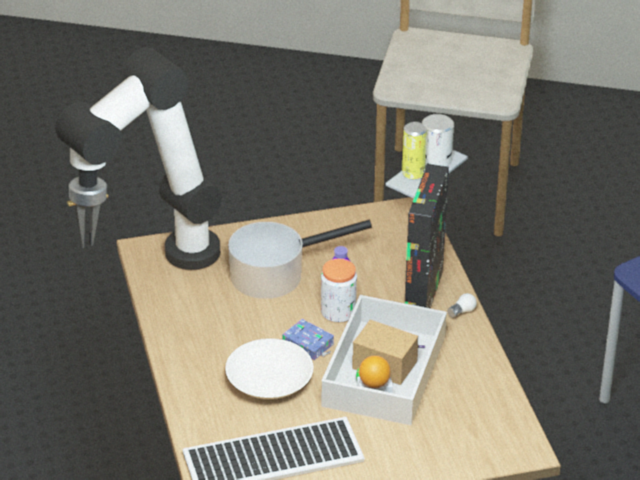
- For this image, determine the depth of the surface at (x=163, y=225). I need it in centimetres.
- About 612 cm.
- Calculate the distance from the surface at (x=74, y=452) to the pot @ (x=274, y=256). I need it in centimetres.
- About 103 cm.
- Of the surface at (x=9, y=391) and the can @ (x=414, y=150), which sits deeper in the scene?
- The surface at (x=9, y=391).
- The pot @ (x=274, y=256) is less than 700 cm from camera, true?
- Yes.
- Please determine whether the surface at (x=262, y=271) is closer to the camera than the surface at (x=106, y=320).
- Yes.
